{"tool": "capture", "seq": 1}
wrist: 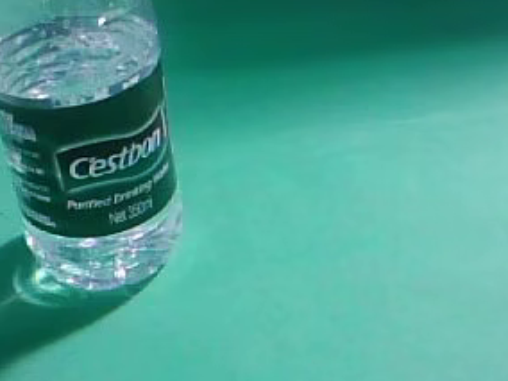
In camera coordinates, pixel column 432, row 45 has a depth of 47 centimeters.
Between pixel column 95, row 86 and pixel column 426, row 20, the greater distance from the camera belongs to pixel column 426, row 20.
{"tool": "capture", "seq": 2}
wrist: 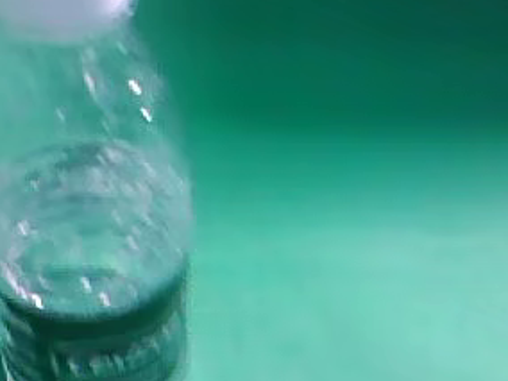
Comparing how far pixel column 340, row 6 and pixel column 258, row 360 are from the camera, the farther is pixel column 340, row 6.
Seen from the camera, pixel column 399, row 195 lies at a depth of 38 centimeters.
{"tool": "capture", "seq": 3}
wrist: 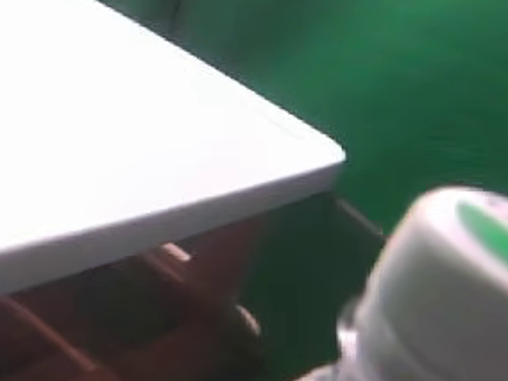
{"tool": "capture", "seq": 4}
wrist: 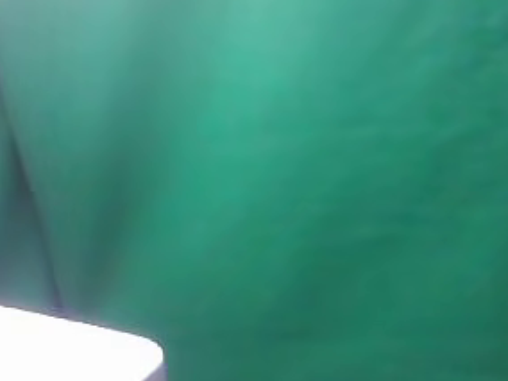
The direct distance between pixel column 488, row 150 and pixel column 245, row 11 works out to 15 centimeters.
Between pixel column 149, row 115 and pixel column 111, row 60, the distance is 4 centimeters.
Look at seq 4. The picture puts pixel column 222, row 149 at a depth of 51 centimeters.
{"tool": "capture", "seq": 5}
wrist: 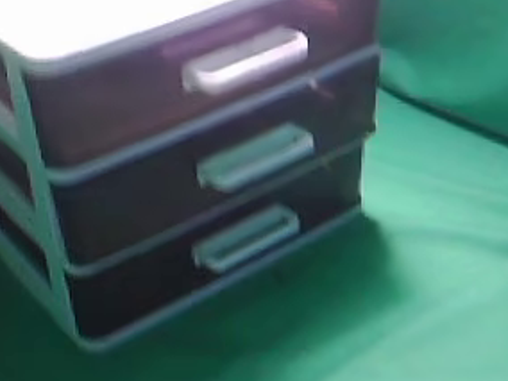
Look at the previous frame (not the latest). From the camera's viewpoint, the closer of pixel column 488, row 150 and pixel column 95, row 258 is pixel column 488, row 150.
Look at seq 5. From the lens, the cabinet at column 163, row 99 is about 67 centimeters away.
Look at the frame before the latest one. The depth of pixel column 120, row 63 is 53 centimeters.
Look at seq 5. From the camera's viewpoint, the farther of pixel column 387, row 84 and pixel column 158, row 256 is pixel column 387, row 84.
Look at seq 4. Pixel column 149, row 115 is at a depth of 53 centimeters.
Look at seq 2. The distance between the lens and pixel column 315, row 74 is 43 centimeters.
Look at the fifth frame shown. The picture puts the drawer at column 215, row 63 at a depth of 67 centimeters.
